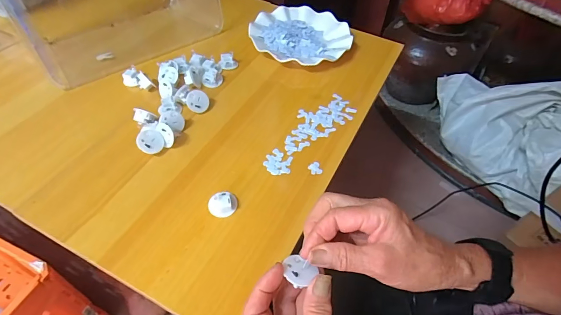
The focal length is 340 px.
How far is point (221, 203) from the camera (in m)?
0.394
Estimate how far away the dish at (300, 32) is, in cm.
63.1
